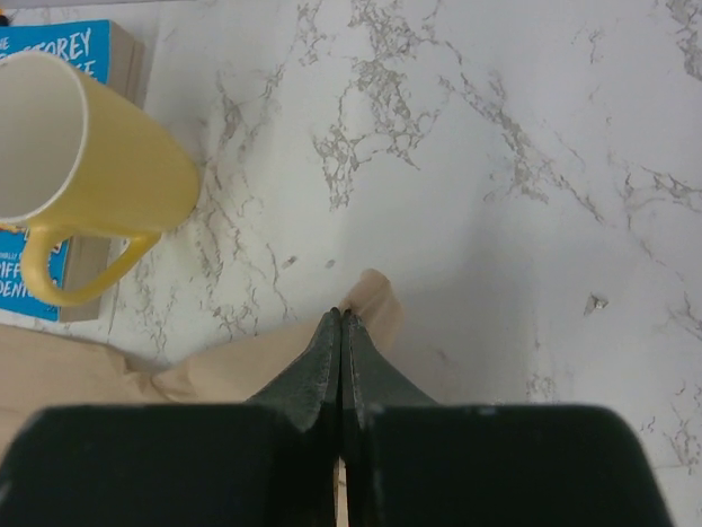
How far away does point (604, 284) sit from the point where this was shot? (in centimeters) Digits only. 22.6
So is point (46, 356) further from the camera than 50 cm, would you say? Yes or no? No.
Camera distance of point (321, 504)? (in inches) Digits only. 2.6
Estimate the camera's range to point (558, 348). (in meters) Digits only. 0.229
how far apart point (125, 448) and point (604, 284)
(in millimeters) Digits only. 243
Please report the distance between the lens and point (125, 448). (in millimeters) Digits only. 32
